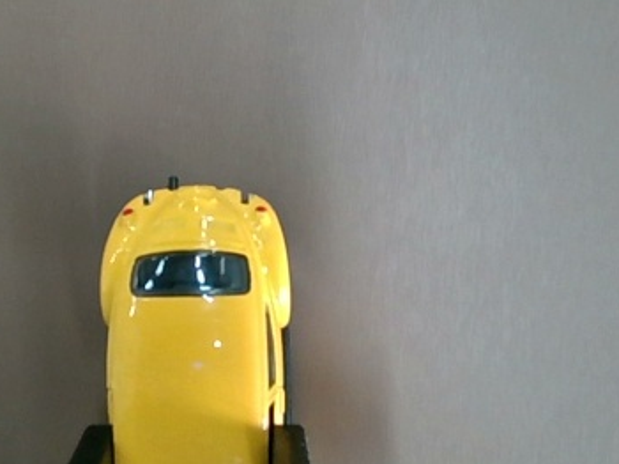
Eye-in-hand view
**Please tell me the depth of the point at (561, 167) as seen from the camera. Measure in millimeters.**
about 182 millimetres

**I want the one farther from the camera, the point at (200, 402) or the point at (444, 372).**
the point at (444, 372)

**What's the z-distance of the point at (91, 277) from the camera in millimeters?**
about 179 millimetres

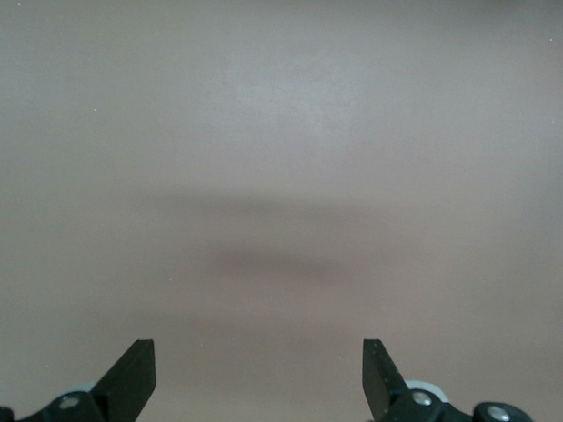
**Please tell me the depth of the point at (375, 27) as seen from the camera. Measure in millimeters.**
about 502 millimetres

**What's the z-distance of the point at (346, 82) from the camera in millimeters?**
about 516 millimetres

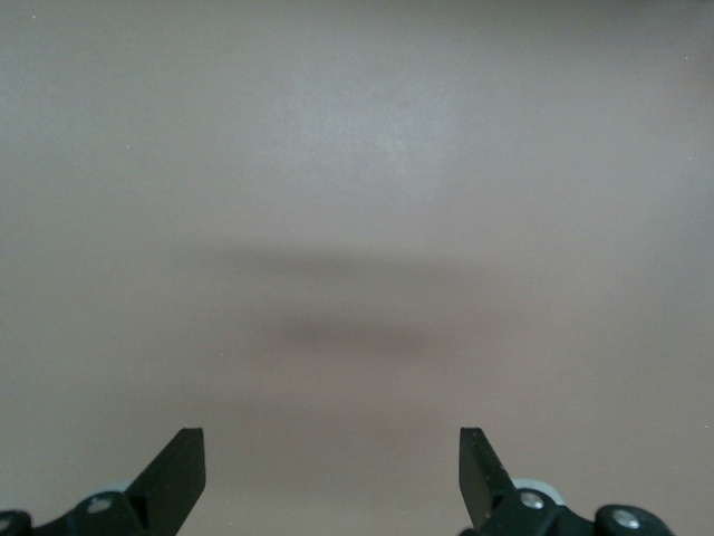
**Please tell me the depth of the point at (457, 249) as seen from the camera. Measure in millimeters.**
about 547 millimetres

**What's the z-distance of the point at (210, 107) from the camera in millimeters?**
about 517 millimetres

